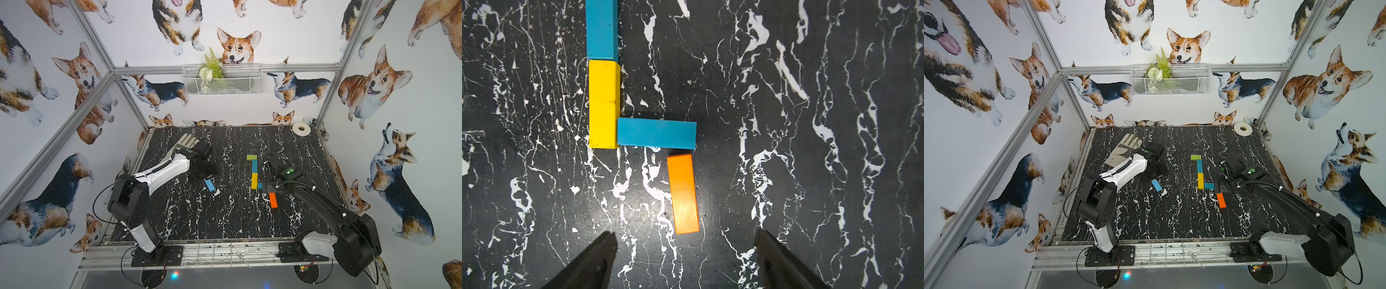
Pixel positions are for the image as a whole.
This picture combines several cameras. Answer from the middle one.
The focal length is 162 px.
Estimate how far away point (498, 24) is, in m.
0.187
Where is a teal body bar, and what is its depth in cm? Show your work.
Position in the image: (657, 134)
Edges: (617, 131), (696, 135)
Span in pixels = sqrt((696 - 617)^2 + (135 - 131)^2) = 79 px
Actual span: about 9.0 cm
Distance = focal length * actual span / span in pixels = 162 * 9.0 / 79 = 18.5 cm
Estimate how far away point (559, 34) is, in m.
0.189
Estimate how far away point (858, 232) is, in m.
0.212
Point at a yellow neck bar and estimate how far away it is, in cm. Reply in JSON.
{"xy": [604, 104], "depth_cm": 18.1}
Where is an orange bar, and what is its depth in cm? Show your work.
Position in the image: (683, 194)
Edges: (679, 154), (687, 233)
Span in pixels = sqrt((687 - 679)^2 + (233 - 154)^2) = 79 px
Actual span: about 9.0 cm
Distance = focal length * actual span / span in pixels = 162 * 9.0 / 79 = 18.5 cm
